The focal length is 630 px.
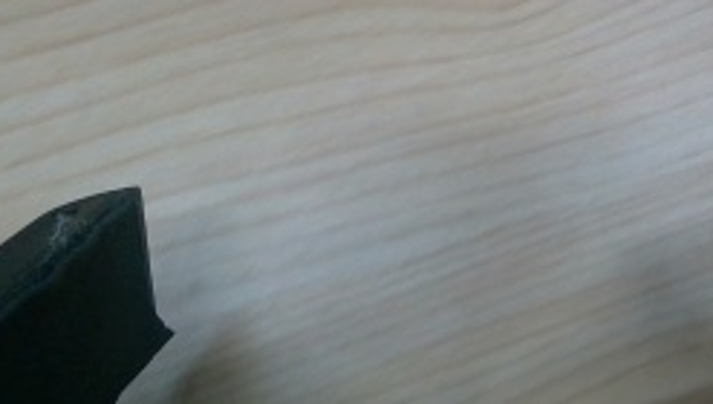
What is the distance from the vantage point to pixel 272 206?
0.118 metres

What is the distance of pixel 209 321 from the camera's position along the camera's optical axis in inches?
4.30

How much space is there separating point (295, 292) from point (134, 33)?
7.2 centimetres

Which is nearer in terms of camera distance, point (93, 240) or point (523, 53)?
point (93, 240)

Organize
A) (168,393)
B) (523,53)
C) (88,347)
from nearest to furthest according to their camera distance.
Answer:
(88,347) < (168,393) < (523,53)

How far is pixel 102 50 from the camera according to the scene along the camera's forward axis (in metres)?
0.139

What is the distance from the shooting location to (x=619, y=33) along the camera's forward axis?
128 mm

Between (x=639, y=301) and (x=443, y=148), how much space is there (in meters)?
0.044

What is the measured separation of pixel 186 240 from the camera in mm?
116

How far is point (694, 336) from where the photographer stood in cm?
9.9

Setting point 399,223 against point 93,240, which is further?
point 399,223

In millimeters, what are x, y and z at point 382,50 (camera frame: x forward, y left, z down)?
(132, -6, -32)

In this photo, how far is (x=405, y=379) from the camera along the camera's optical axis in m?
0.101

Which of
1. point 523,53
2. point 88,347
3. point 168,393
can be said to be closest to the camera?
point 88,347

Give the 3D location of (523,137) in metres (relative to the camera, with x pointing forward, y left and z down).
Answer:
(0.119, -0.032, -0.012)

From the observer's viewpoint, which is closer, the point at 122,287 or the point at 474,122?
the point at 122,287

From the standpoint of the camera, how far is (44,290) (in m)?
0.068

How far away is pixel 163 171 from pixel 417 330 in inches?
2.29

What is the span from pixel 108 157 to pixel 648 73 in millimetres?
109

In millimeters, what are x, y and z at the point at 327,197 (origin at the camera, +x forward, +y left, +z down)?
(117, 5, -1)

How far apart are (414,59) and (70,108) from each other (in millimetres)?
72

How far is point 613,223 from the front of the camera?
109mm
